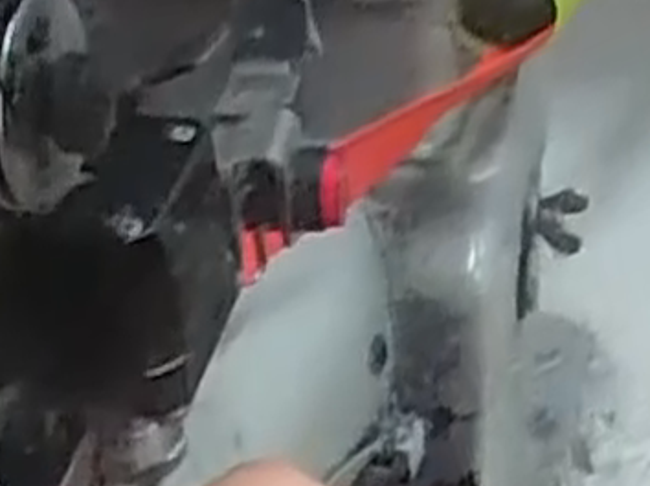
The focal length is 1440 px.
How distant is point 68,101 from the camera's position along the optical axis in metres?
0.185

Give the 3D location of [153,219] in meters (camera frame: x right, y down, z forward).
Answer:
(-0.030, -0.004, 0.250)

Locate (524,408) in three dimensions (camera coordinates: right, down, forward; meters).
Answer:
(0.082, 0.068, 0.593)

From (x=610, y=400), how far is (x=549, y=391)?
1.15 inches

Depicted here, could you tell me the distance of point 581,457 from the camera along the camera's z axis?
0.584 meters

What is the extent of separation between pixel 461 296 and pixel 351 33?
0.086m

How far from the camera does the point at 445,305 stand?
44.1 cm

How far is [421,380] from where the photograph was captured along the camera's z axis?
1.482ft

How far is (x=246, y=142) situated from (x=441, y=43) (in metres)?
0.167

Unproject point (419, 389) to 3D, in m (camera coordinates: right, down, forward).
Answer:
(0.030, 0.046, 0.455)

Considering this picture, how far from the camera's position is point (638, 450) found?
59.4cm

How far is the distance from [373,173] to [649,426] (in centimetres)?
26.7

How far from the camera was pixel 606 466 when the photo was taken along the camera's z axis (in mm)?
583

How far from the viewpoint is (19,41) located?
7.09 inches

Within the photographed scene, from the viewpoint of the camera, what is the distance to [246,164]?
28.7 cm

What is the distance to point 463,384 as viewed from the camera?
1.474 ft
